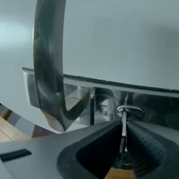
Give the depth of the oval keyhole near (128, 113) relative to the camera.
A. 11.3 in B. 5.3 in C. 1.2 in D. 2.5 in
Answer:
B
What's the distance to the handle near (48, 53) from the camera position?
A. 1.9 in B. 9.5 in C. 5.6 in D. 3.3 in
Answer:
D
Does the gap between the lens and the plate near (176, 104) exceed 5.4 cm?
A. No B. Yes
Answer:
B
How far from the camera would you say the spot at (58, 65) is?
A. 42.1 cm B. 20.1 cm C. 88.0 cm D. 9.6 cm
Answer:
D
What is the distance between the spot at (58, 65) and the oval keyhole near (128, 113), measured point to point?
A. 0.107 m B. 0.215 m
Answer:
A
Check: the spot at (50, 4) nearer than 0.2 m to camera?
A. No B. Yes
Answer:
B
